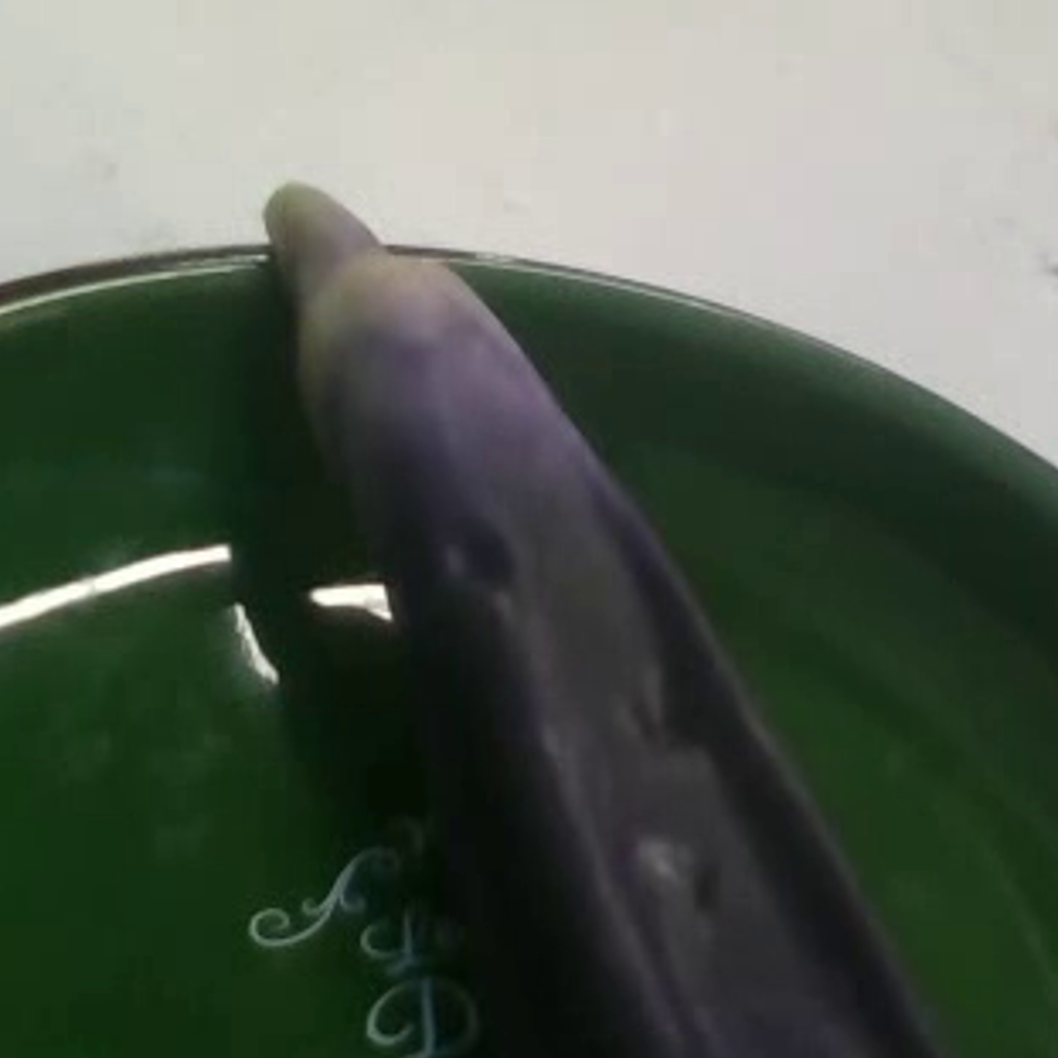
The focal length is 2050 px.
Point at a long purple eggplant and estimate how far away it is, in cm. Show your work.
Location: (678, 937)
Edges: (480, 940), (794, 777)
Span in pixels = sqrt((794 - 480)**2 + (940 - 777)**2) = 354 px
Physical span ~ 4.0 cm
Depth = focal length * physical span / span in pixels = 2050 * 4.0 / 354 = 23.2 cm
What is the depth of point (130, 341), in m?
0.27
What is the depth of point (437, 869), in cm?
26.0
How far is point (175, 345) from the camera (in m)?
0.28
